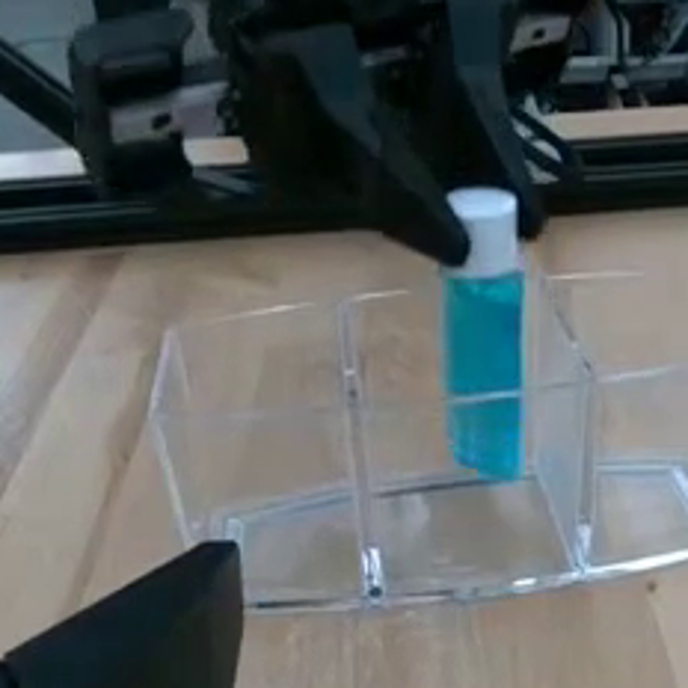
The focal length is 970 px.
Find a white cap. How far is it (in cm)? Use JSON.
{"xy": [481, 203], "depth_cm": 27.8}
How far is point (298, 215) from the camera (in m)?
0.552
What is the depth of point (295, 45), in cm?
26.9
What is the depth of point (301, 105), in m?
0.277
